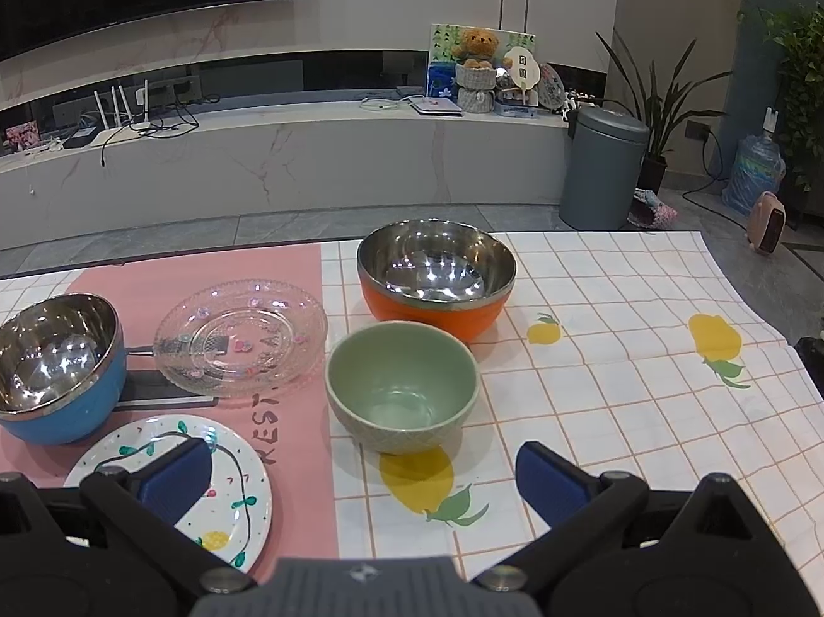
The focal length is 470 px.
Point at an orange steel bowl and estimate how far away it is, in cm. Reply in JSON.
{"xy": [447, 275], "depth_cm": 40.2}
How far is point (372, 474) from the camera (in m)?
0.301
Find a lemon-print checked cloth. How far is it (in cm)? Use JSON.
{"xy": [623, 354], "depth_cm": 39.0}
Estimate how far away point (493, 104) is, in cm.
146.2
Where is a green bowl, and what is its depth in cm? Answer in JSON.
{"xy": [402, 383], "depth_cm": 34.1}
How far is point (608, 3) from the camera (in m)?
1.325
